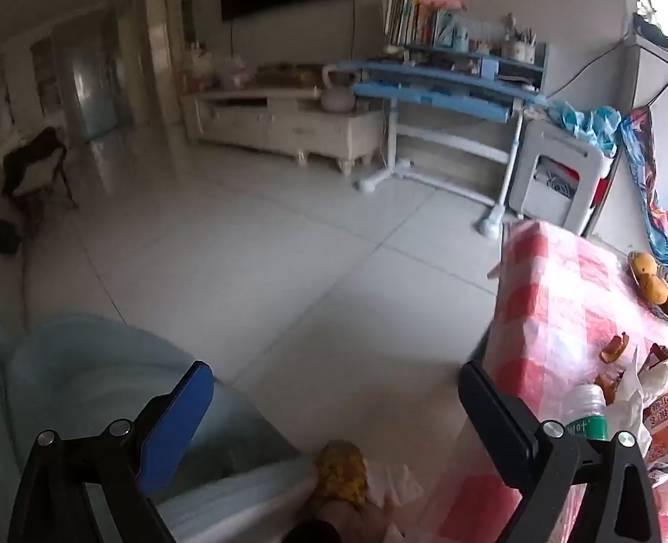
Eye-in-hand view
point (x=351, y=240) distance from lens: 111.8 cm
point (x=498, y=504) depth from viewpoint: 14.0 cm
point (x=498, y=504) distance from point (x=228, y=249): 110.0 cm
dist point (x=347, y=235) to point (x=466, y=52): 99.2 cm
